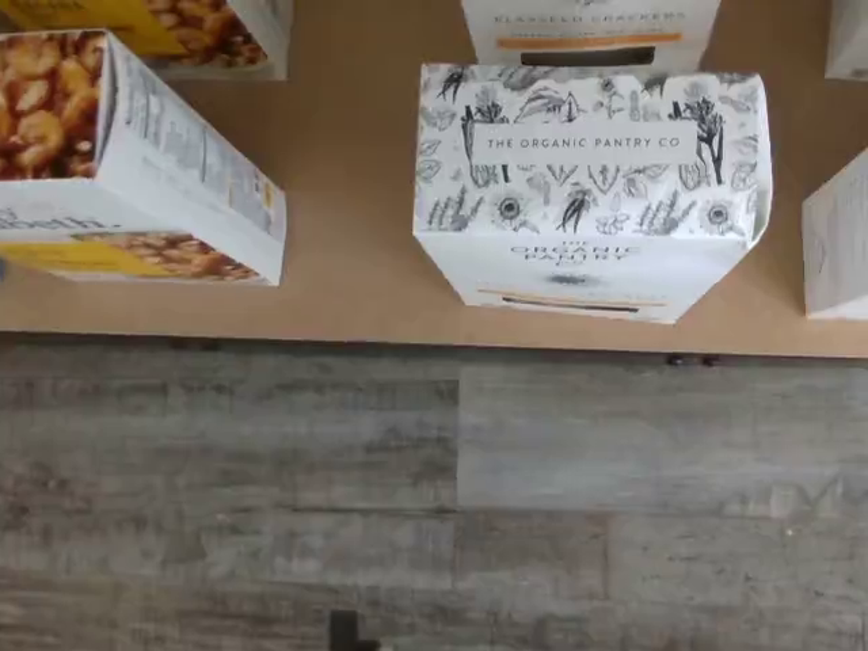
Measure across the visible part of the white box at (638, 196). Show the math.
Real span ≈ 12.3 cm
Opposite edges: (416, 188), (770, 201)
Apparent span = sqrt((770 - 416)^2 + (201 - 188)^2) = 354 px
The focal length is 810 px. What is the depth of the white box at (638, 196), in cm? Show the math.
Depth = focal length * real span / apparent span = 810 * 12.3 / 354 = 28.1 cm
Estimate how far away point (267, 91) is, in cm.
50.7
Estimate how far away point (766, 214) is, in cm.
28.3
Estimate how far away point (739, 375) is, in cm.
51.9
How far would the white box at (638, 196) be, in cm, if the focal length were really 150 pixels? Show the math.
Depth = focal length * real span / apparent span = 150 * 12.3 / 354 = 5.2 cm
